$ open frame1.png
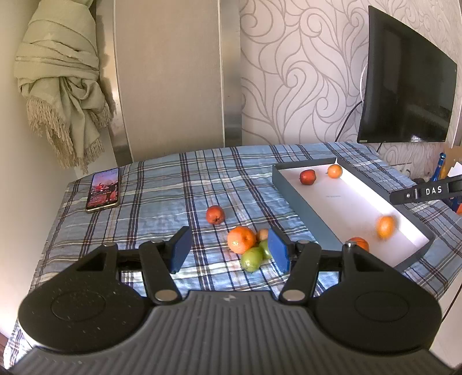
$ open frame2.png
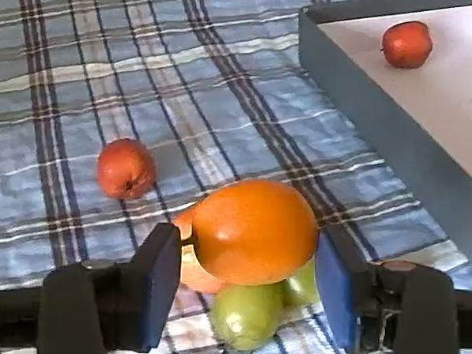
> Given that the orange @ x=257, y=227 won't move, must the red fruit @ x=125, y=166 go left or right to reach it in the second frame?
Right
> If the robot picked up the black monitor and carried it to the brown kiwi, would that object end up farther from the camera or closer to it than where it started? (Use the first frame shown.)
Closer
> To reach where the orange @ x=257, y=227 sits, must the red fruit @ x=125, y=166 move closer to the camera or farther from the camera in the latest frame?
Closer
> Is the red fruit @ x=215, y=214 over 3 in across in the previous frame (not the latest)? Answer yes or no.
No
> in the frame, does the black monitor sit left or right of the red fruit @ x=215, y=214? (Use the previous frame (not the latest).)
Right
